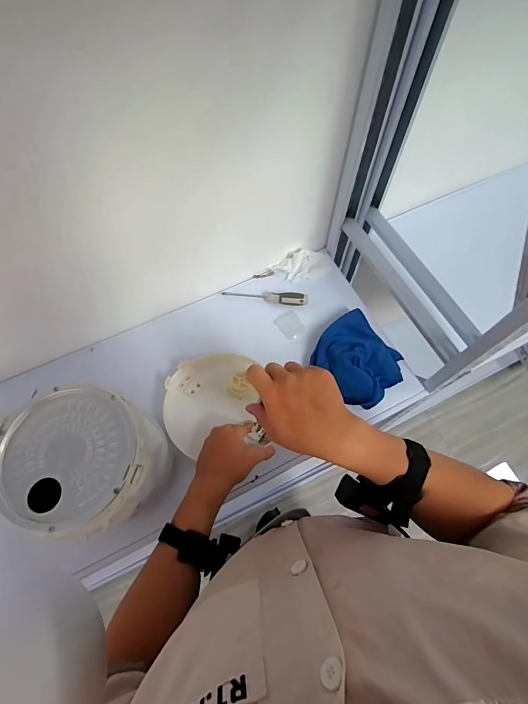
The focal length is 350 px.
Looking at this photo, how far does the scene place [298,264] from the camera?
0.793m

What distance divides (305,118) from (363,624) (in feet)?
2.245

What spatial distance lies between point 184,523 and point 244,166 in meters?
0.631

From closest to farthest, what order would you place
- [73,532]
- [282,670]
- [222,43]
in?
[282,670], [73,532], [222,43]

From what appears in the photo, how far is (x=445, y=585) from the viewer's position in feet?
0.846

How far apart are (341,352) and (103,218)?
541 mm

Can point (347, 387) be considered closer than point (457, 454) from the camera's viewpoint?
Yes

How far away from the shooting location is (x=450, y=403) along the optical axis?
165.5 cm

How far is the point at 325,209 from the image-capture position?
751 mm

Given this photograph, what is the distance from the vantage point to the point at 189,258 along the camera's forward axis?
31.07 inches

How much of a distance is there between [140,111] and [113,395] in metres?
0.494

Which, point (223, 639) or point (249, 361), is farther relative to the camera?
point (249, 361)

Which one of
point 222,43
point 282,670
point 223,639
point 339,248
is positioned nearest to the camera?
point 282,670

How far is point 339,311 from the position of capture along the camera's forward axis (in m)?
0.772

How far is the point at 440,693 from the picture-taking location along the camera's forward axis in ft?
0.629

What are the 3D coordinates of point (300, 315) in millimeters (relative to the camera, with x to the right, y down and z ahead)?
(79, -80, 769)

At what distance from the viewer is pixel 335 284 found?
81.0cm

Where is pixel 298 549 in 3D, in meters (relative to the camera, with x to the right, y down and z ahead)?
(0.035, 0.203, 0.361)

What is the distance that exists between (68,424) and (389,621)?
438 millimetres

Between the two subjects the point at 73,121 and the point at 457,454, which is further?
the point at 457,454

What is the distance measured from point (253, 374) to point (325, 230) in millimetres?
515

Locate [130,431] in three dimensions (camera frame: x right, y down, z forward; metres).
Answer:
(-0.180, 0.108, 0.475)

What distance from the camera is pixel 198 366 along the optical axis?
679mm
